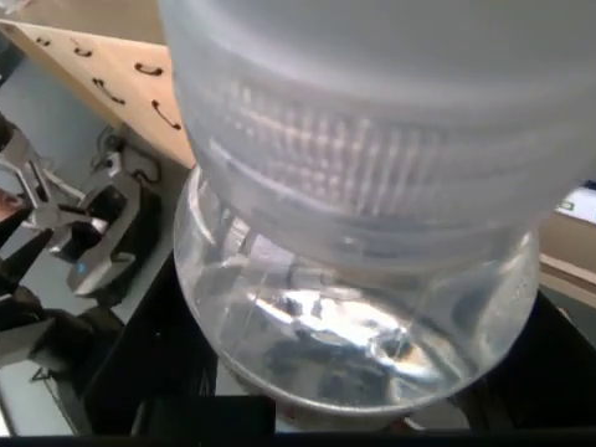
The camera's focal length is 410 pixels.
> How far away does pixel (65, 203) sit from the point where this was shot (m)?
about 1.99 metres
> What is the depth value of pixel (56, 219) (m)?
about 1.63 metres
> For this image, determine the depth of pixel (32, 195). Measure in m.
about 1.52 metres
